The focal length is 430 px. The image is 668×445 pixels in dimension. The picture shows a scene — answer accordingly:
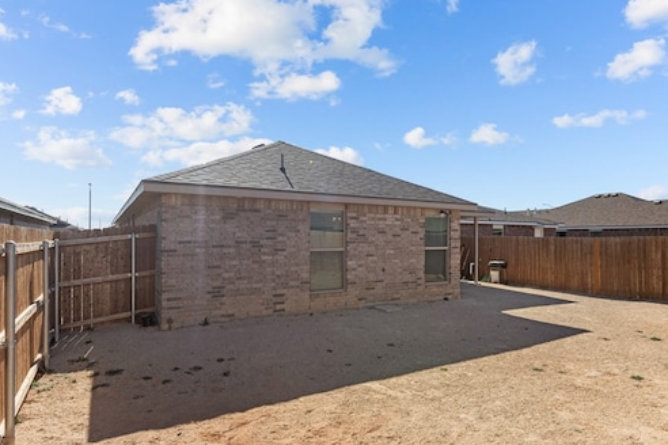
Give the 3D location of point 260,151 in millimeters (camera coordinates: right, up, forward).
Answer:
(-2117, 2036, 12352)

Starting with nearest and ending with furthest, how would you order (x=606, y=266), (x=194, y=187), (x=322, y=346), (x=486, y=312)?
(x=322, y=346)
(x=194, y=187)
(x=486, y=312)
(x=606, y=266)

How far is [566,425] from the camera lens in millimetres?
4187

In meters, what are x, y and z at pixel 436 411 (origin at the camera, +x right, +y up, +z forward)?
(1.12, -2.06, 4.57)

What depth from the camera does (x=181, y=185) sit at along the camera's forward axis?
8633mm

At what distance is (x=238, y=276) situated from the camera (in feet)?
30.8

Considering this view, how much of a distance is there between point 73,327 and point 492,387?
26.2 ft

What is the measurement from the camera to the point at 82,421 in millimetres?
4500

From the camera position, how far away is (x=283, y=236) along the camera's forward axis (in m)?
9.89

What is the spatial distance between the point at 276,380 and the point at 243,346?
5.95ft

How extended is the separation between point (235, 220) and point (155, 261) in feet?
6.42

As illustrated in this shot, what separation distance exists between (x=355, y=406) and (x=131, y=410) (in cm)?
250

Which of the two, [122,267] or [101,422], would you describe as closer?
[101,422]

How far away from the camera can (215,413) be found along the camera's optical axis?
4.66 m

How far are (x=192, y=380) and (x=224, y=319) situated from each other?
355cm

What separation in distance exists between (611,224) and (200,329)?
2625 centimetres

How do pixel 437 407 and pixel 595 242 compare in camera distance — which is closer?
pixel 437 407

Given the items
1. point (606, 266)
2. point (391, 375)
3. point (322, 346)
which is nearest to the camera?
point (391, 375)

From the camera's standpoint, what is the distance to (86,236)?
29.2 ft

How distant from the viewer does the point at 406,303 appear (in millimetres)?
11615

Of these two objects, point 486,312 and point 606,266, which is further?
point 606,266

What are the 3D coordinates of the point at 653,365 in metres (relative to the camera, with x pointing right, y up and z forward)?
(4.80, -2.15, 6.22)

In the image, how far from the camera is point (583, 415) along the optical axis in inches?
174
